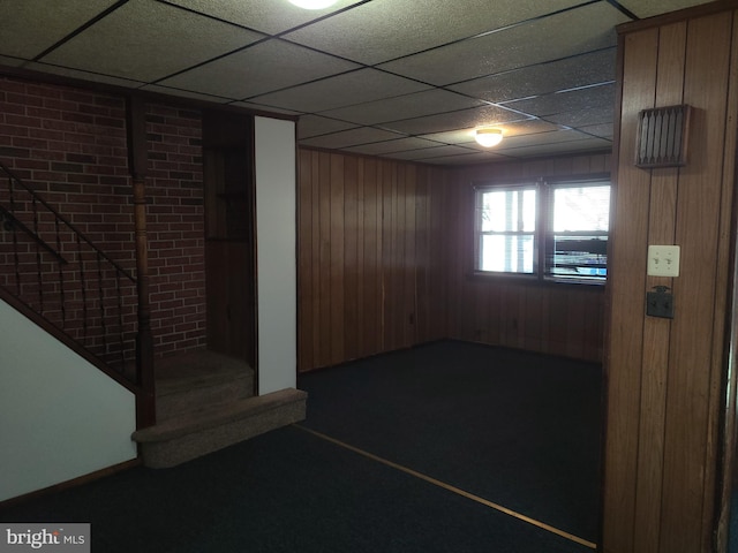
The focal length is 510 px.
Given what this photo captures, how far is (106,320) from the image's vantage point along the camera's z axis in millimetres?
3547

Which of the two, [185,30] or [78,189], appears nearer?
[185,30]

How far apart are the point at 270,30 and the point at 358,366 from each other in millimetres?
3932

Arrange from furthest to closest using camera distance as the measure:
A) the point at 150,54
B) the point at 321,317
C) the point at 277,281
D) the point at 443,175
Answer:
1. the point at 443,175
2. the point at 321,317
3. the point at 277,281
4. the point at 150,54

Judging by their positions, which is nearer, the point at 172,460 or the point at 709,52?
the point at 709,52

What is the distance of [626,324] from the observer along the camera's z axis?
2146mm

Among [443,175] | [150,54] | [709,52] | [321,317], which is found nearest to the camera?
[709,52]

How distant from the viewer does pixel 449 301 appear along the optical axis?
6777 mm

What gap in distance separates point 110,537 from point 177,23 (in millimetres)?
2357

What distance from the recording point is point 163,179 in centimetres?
384

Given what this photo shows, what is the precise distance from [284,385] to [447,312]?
328 cm

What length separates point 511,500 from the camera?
279 centimetres

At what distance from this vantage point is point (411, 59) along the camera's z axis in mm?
2494

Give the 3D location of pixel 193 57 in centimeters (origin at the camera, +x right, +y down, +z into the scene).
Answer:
(-86, -108, 250)

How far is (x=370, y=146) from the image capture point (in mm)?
5090

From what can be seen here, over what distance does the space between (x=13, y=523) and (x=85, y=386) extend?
28.8 inches

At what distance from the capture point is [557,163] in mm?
5703

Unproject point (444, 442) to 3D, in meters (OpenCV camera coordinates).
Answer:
(0.53, 1.16, 3.54)

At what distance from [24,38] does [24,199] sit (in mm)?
1163

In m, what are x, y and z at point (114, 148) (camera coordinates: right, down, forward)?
(-1.75, -0.88, 3.50)

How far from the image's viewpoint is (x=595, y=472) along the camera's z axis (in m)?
3.09

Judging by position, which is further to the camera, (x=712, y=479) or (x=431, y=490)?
(x=431, y=490)

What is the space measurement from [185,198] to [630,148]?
3.15 metres
